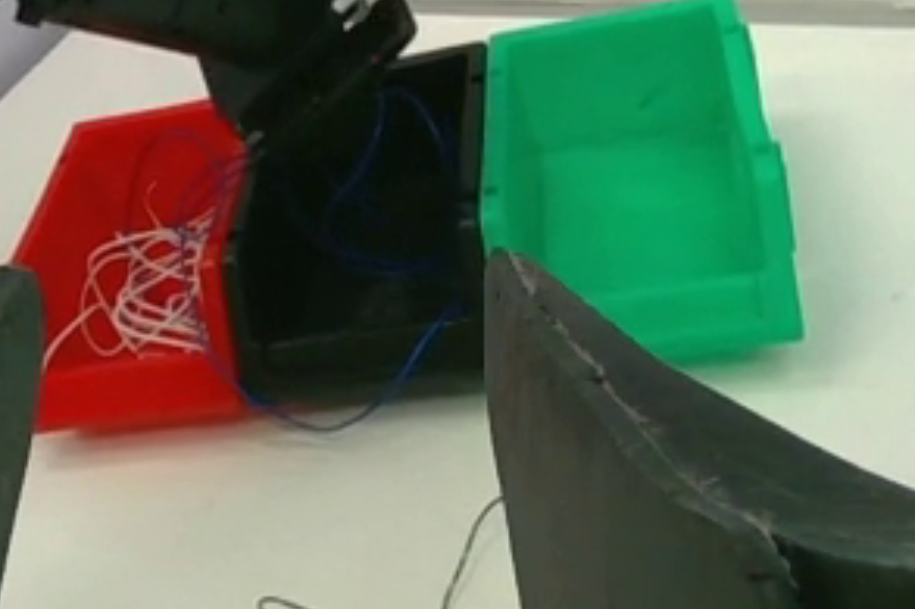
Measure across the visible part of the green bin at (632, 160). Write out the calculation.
Actual size ≈ 11.8 cm
Edges: (480, 220), (781, 164)
Size in the image = √((781 − 480)² + (220 − 164)²) = 306 px
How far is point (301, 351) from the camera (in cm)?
54.5
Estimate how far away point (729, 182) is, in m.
0.591
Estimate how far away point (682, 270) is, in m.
0.560
